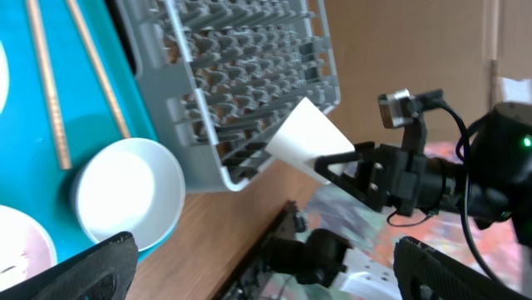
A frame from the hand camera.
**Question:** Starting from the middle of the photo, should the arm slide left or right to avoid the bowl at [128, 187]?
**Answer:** right

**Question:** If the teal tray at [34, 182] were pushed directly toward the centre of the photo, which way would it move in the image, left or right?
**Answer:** right

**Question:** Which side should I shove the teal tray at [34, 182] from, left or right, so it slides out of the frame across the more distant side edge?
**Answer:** left

